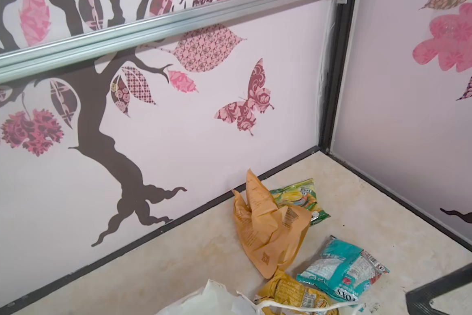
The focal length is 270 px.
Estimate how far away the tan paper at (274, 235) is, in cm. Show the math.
True span ≈ 17.6 cm
Opposite edges: (234, 207), (297, 251)
Span in pixels = √((297 - 234)² + (251 - 207)²) = 77 px
Depth = focal length · true span / span in pixels = 270 · 17.6 / 77 = 61.7 cm
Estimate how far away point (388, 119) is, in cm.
70.4
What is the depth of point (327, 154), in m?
0.901
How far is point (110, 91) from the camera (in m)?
0.512
